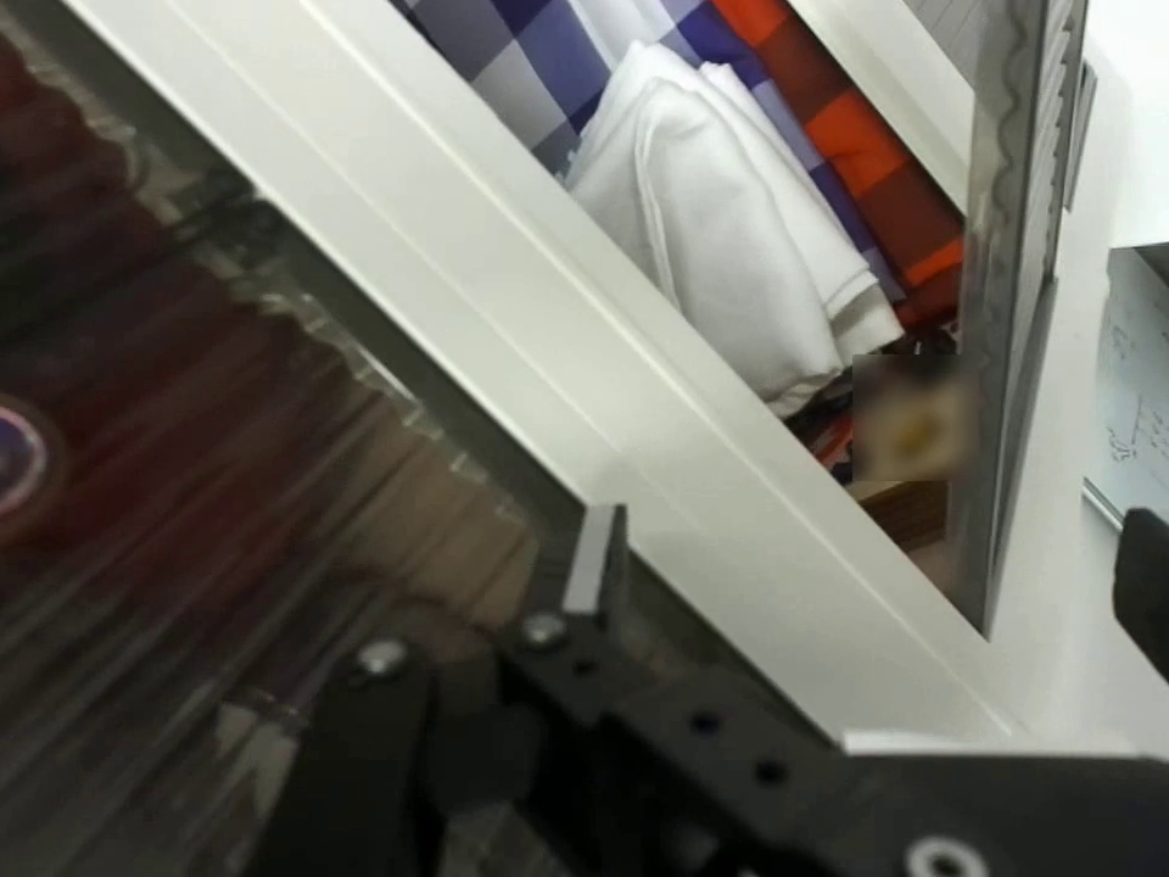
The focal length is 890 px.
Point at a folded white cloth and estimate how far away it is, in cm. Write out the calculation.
Pixel: (723, 219)
Opposite edges: (610, 78), (831, 375)
Size in pixels = sqrt((831 - 610)^2 + (375 - 78)^2) = 370 px
Actual size ≈ 16.5 cm
Distance = focal length * actual size / size in pixels = 890 * 16.5 / 370 = 39.7 cm
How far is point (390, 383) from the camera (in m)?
0.164
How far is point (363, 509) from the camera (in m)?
0.153
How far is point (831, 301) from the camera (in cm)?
37.0
